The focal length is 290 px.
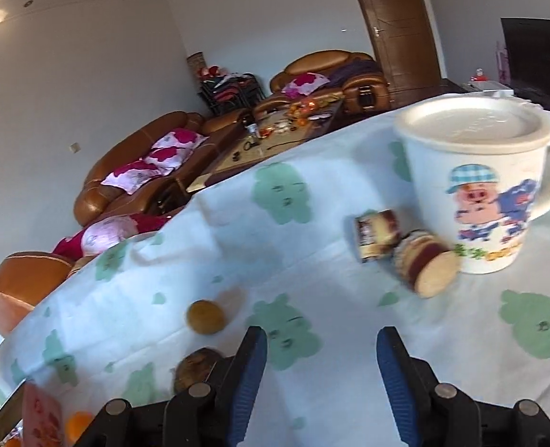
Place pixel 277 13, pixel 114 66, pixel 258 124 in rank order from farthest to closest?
pixel 277 13, pixel 114 66, pixel 258 124

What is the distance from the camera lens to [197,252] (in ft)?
0.771

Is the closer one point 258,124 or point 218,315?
point 218,315

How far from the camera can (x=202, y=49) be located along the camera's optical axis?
390.4 centimetres

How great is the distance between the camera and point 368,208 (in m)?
0.234

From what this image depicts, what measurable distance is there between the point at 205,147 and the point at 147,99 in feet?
4.371

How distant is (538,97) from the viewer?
1044 mm

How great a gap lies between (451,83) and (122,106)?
4162 millimetres

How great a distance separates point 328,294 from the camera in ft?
0.645

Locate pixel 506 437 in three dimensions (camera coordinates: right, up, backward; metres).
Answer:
(0.053, -0.050, -0.038)

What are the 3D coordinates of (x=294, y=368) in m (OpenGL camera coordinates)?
(0.010, -0.085, -0.158)

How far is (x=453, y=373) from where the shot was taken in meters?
0.114

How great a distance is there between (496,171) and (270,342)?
168 mm

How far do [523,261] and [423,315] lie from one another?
0.283 feet

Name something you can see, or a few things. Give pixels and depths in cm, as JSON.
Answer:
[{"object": "mug", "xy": [483, 188], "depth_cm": 11.9}]

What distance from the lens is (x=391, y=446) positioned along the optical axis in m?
0.098

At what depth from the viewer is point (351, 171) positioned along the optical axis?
0.792 feet

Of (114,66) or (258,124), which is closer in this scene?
(258,124)
